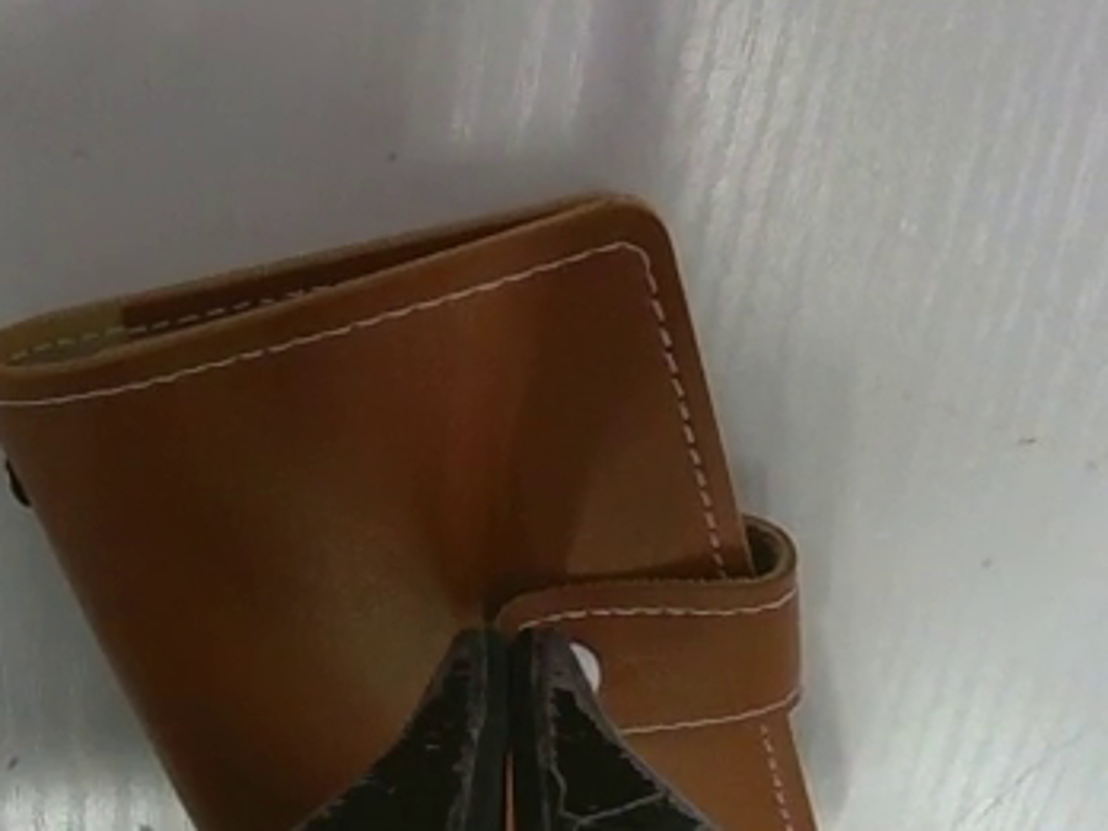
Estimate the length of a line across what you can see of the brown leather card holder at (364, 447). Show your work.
Physical size ≈ 7.9 cm
Edges: (115, 674), (771, 528)
Size in pixels = sqrt((771 - 115)^2 + (674 - 528)^2) = 672 px
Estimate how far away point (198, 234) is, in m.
0.147
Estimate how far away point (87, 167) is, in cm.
14.3
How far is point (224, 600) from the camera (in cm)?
15.4
